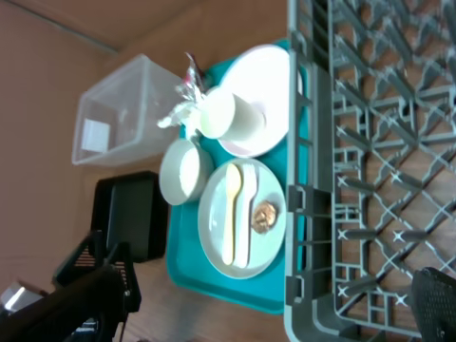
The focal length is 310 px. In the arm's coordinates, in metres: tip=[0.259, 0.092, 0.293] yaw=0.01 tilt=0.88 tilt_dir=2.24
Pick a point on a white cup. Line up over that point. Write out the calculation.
White cup: pixel (233, 122)
Going straight down, the gripper lands at: (432, 254)
Error right in the picture ≈ -0.221 m
Error up in the picture ≈ 0.175 m
Picture right, in the arm's axes = (cos(yaw), sin(yaw)) = (cos(0.01), sin(0.01)) = (1.000, 0.010)
Picture up, in the arm's axes = (-sin(yaw), cos(yaw)) = (-0.010, 1.000)
Move = error right × picture right + error up × picture up = -0.221 × (1.000, 0.010) + 0.175 × (-0.010, 1.000) = (-0.223, 0.173) m
New position = tip + move = (0.259, 0.092) + (-0.223, 0.173) = (0.036, 0.265) m
Length of the move = √((-0.223)² + 0.173²) = 0.282 m
Lined up before the move (within 0.02 m)? 0.282 ≥ 0.02, so no
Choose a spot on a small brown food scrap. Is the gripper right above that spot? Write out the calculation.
Small brown food scrap: pixel (264, 213)
Going straight down, the gripper lands at: (432, 254)
Error right in the picture ≈ -0.217 m
Error up in the picture ≈ 0.053 m
Picture right, in the arm's axes = (cos(yaw), sin(yaw)) = (cos(0.01), sin(0.01)) = (1.000, 0.010)
Picture up, in the arm's axes = (-sin(yaw), cos(yaw)) = (-0.010, 1.000)
Move = error right × picture right + error up × picture up = -0.217 × (1.000, 0.010) + 0.053 × (-0.010, 1.000) = (-0.218, 0.051) m
New position = tip + move = (0.259, 0.092) + (-0.218, 0.051) = (0.041, 0.143) m
Length of the move = √((-0.218)² + 0.051²) = 0.224 m
Lined up (within 0.02 m)? 0.224 ≥ 0.02, so no
